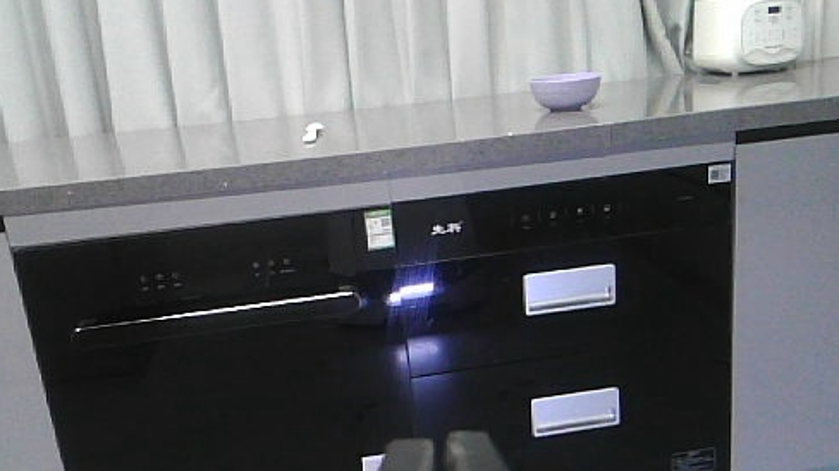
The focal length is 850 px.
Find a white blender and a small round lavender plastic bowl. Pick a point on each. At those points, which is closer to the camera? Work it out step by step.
White blender: at (748, 12), depth ~ 178.1 cm
Small round lavender plastic bowl: at (561, 91), depth ~ 152.2 cm
Compare the depths: 152.2 < 178.1
Closer to the camera: small round lavender plastic bowl
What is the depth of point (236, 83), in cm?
188.0
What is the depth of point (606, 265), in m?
1.46
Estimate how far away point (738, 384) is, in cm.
157.2
